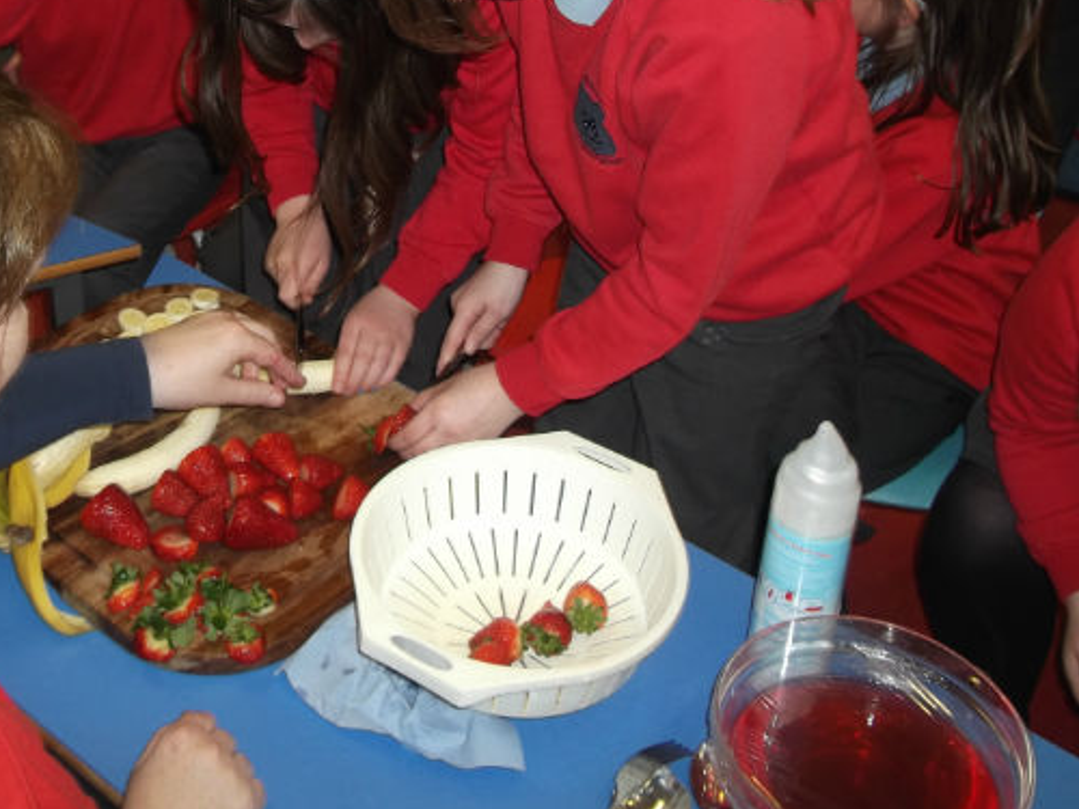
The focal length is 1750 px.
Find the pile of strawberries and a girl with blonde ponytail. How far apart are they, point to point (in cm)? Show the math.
Pile of strawberries: pixel (227, 499), depth ≈ 138.7 cm
Girl with blonde ponytail: pixel (629, 93), depth ≈ 140.6 cm
Gap in the image plane ≈ 45.5 cm
Depth gap = 140.6 - 138.7 = 1.9 cm
Total distance = √(gap in the image plane² + depth gap²) = √(45.5² + 1.9²) = 45.5 cm
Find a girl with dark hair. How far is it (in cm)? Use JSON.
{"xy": [941, 139], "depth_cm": 167.8}
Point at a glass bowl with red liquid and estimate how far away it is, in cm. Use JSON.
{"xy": [862, 730], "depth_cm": 115.5}
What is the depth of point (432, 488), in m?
1.31
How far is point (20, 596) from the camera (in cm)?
132.2
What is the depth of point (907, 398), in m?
1.72
